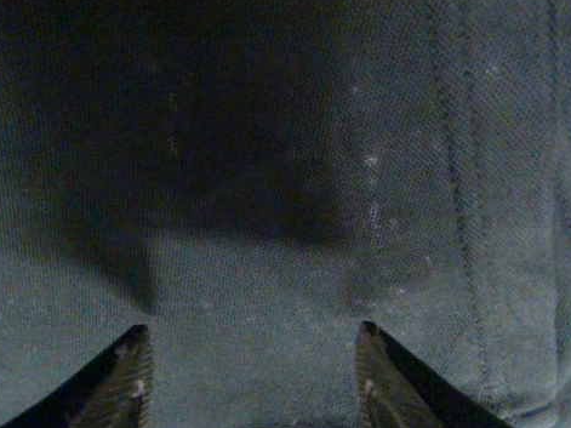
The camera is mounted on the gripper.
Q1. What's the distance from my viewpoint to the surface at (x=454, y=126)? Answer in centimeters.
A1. The depth is 8.7 centimeters.

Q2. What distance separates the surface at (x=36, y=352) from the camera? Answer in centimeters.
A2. Roughly 11.0 centimeters from the viewpoint.

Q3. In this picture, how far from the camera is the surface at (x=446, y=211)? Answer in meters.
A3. I'd say 0.096 meters.

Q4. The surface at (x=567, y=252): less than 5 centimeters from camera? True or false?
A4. False

